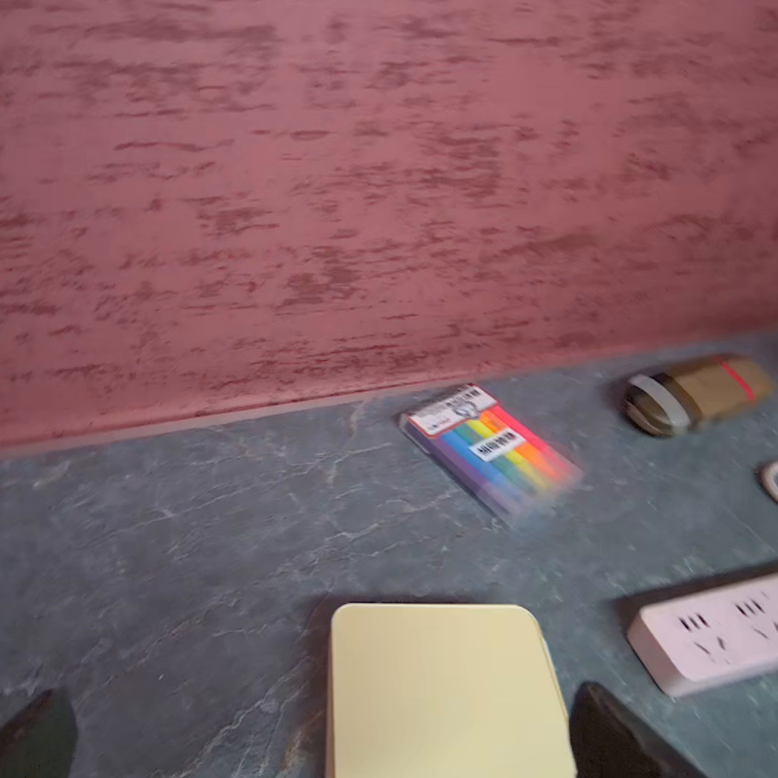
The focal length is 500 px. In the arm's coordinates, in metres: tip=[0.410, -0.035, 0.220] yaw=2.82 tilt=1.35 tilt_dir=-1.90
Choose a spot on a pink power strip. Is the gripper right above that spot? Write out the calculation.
Pink power strip: at (709, 639)
Spot straight below the gripper: below the image
Offset right in the image ≈ 0.241 m
Offset up in the image ≈ 0.116 m
Image right, in the arm's axes = (cos(yaw), sin(yaw)) = (cos(2.82), sin(2.82)) = (-0.949, 0.316)
Image up, in the arm's axes = (-sin(yaw), cos(yaw)) = (-0.316, -0.949)
Move = offset right · image right + offset up · image up = 0.241 · (-0.949, 0.316) + 0.116 · (-0.316, -0.949) = (-0.265, -0.034) m
Target = tip + move = (0.410, -0.035) + (-0.265, -0.034) = (0.145, -0.069) m
Length of the move = √((-0.265)² + (-0.034)²) = 0.267 m
Lined up (within 0.02 m)? 0.267 ≥ 0.02, so no
